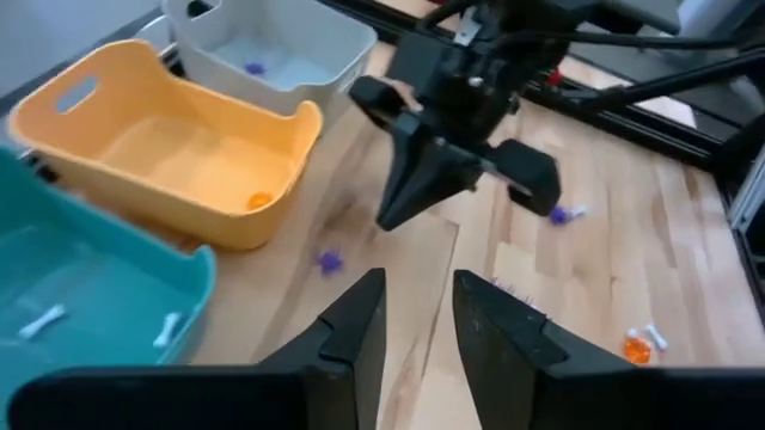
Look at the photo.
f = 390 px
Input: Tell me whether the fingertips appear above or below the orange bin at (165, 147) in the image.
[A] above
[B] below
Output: B
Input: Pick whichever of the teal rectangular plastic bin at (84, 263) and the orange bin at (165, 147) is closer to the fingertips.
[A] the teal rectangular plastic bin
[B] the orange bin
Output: A
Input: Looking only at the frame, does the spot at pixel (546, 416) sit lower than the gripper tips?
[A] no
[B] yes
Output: B
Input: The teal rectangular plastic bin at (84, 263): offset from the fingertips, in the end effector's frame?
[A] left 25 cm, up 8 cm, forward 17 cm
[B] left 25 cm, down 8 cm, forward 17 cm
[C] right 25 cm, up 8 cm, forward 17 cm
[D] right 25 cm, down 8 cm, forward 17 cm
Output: B
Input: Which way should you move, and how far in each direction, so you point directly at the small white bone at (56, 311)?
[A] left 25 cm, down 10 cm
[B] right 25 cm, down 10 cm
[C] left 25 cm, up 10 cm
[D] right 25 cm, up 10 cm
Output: A
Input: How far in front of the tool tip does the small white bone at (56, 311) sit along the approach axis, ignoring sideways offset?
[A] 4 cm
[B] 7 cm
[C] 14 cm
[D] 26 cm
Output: C
